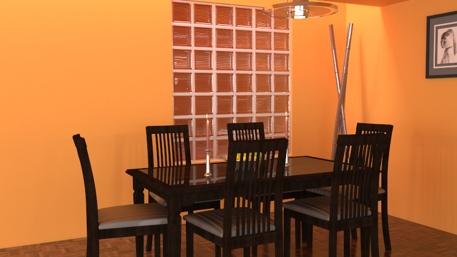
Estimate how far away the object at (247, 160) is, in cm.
266.1
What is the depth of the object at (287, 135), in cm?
278.2
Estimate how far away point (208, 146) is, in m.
2.439
